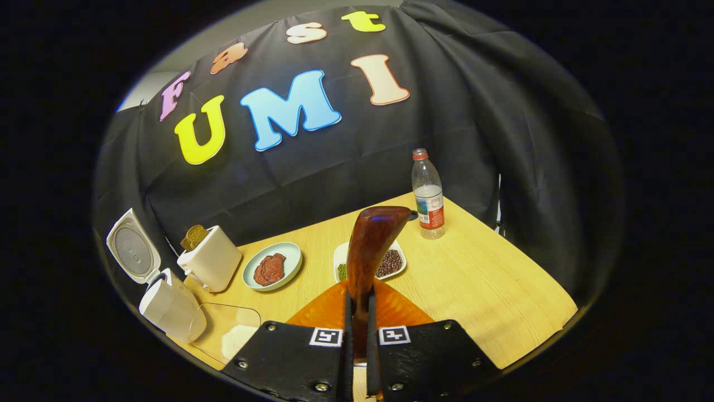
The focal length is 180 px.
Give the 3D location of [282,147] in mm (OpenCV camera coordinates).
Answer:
(-303, -250, 636)

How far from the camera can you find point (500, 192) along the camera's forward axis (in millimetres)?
583

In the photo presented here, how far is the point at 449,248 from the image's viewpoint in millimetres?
326

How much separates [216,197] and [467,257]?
3.201 ft

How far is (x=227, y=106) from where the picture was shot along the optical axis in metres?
0.524

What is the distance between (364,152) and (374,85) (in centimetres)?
33.2

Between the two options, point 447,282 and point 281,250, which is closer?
point 447,282

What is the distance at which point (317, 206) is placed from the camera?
0.734m

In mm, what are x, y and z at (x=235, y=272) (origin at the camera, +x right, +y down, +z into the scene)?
(-418, 265, 454)

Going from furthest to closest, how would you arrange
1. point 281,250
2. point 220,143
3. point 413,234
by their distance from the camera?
point 220,143, point 281,250, point 413,234

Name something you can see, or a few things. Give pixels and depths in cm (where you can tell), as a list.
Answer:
- water bottle (427, 195)
- wooden table (491, 290): 19.5 cm
- wooden spoon (369, 245): 8.8 cm

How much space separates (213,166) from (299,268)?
0.674 metres

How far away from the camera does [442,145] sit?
2.106ft

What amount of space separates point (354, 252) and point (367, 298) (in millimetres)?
44

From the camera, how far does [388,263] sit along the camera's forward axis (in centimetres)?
33.5

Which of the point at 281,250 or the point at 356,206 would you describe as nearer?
the point at 281,250

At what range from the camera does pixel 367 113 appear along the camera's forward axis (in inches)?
24.23

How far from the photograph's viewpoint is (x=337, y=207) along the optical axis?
74.4cm
